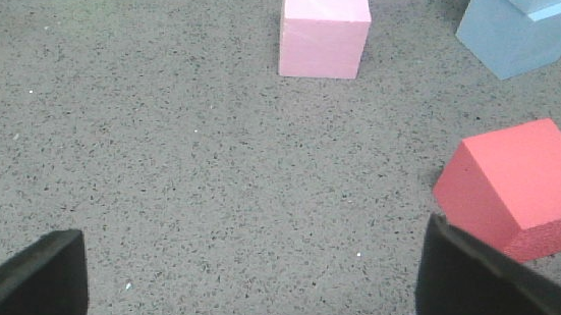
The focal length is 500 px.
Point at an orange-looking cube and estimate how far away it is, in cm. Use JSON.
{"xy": [505, 189], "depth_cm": 27.4}
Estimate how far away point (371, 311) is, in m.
0.292
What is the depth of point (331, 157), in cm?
35.7
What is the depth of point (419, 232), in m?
0.322
